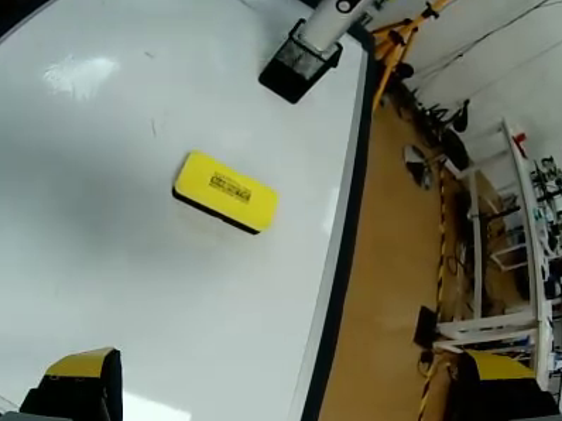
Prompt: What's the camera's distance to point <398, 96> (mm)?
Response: 2428 mm

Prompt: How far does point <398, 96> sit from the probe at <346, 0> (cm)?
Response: 249.2 cm

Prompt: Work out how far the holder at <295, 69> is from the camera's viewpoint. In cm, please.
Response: 39.2 cm

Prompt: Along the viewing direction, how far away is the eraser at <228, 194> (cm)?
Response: 30.4 cm

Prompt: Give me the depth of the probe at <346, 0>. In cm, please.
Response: 28.4 cm

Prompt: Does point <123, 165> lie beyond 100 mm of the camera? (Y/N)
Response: Y

